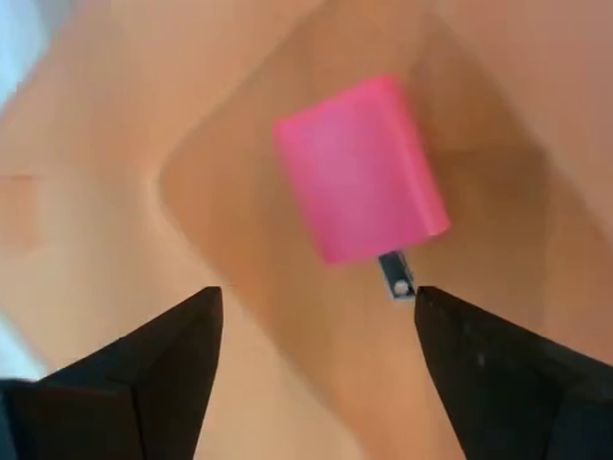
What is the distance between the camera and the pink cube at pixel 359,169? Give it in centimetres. Around 10cm.
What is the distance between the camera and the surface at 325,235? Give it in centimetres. Around 11cm.
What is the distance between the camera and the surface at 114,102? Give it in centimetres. Around 15cm.
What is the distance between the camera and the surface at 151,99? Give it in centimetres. Around 14cm.
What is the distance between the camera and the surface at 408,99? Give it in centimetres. Around 12cm.
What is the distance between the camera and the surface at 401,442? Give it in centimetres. Around 15cm.
